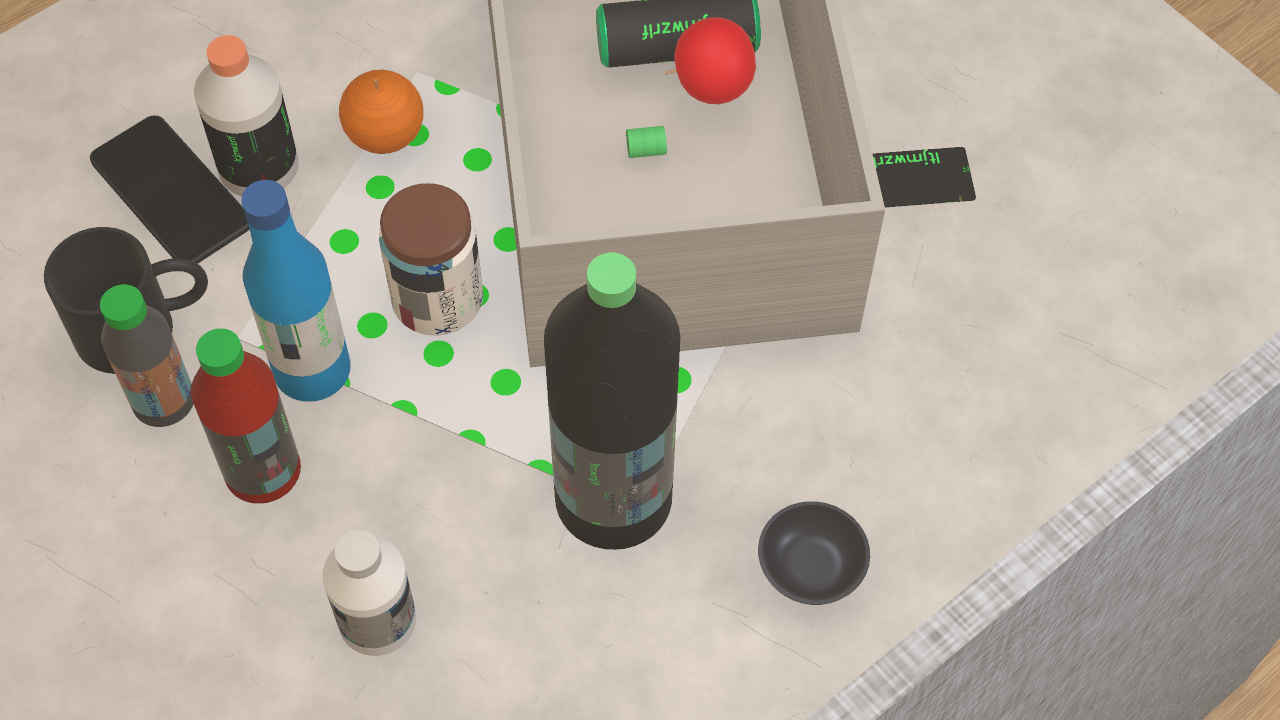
Find the distance between the point at (736, 209) and the camera. (in feet) Answer: 5.1
Find the distance between the bottle at pixel (244, 419) and the camera. (in feet) Answer: 4.4
Find the distance between the jar at pixel (431, 259) and the camera. (in feet) Answer: 4.6
Find the distance between the point at (722, 69) and the camera. (in feet) Answer: 5.1
Find the distance between the point at (842, 0) and the camera. (in feet) Answer: 5.5
